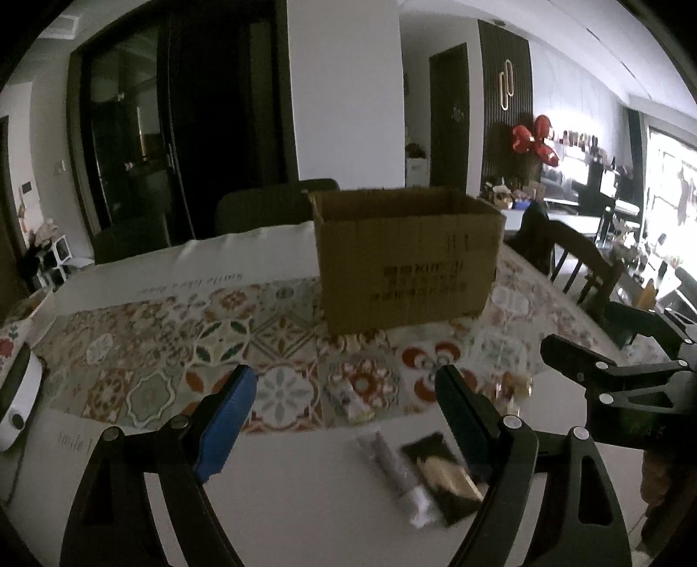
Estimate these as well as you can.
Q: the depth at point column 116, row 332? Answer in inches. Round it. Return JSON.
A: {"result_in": 14}
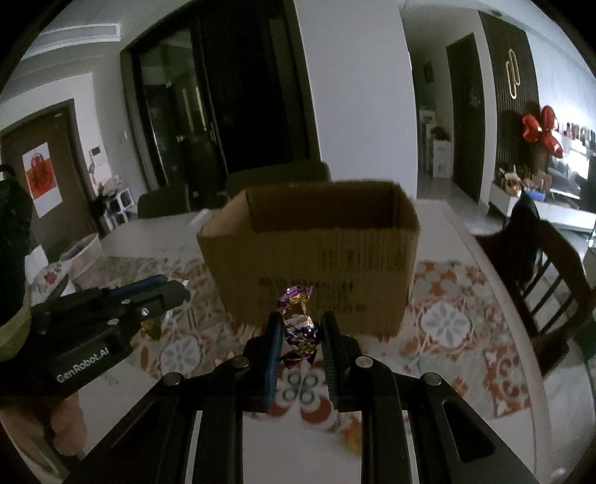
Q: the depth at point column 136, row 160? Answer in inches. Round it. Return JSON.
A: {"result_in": 59}
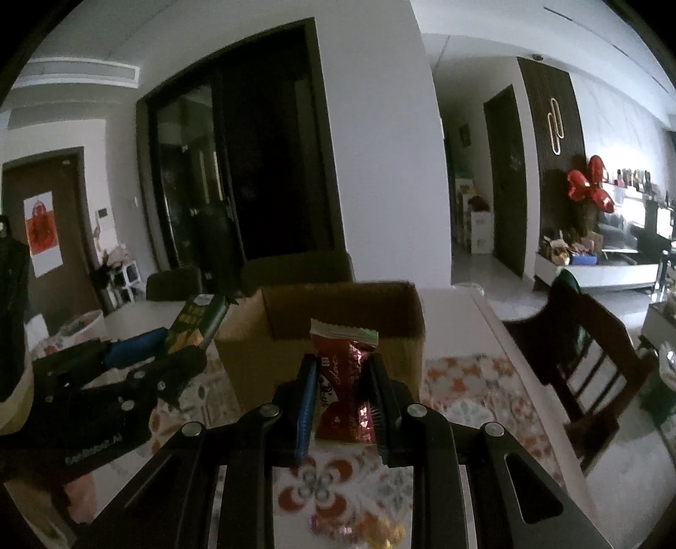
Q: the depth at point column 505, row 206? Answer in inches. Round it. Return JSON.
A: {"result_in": 100}
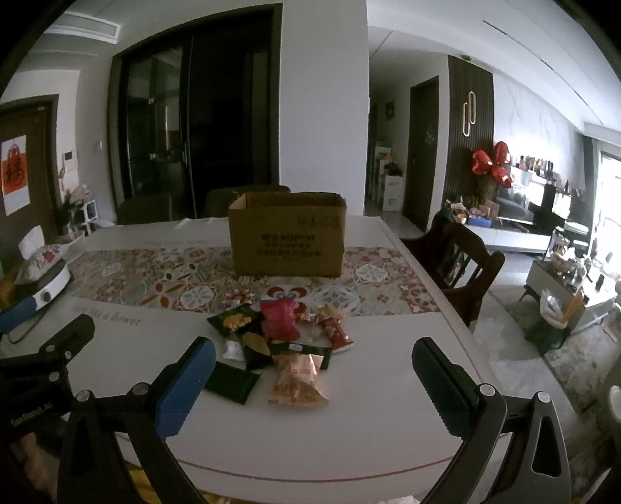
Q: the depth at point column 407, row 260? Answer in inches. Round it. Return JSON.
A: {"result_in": 23}
